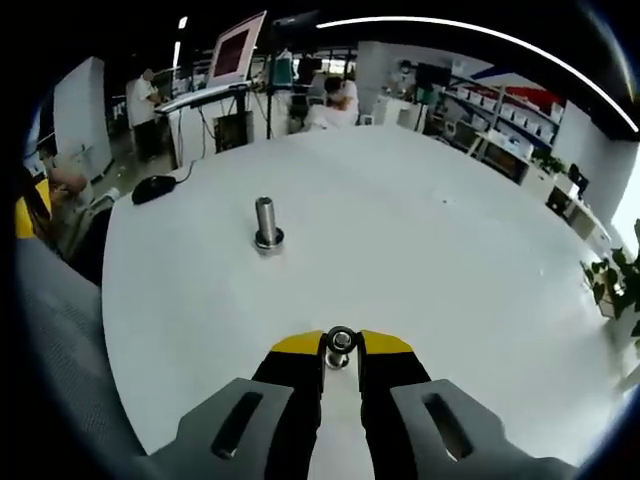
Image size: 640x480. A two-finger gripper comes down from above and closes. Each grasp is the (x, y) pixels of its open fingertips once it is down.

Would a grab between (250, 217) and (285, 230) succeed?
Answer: Yes

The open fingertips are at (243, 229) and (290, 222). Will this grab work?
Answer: Yes

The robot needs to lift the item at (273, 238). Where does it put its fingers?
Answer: [[249, 228], [284, 221]]

